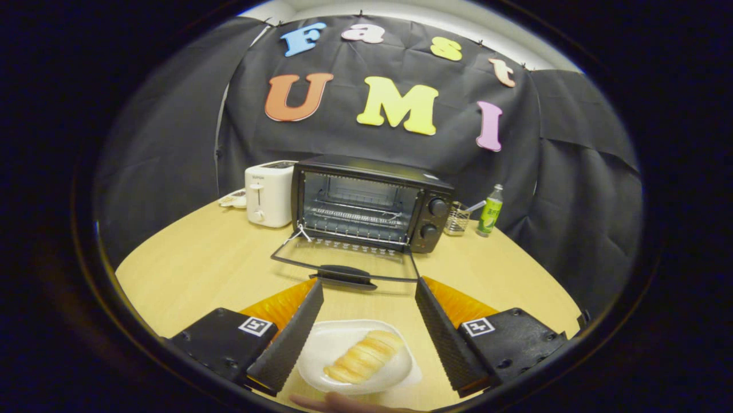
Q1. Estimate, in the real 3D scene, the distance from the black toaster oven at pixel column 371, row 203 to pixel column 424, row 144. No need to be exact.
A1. About 404 mm

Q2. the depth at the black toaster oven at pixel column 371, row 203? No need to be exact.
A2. About 577 mm

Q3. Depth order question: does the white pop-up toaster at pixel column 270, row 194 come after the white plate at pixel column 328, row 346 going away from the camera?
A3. Yes

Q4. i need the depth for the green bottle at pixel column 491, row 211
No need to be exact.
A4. About 546 mm

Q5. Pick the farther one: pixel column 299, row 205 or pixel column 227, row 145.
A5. Pixel column 227, row 145

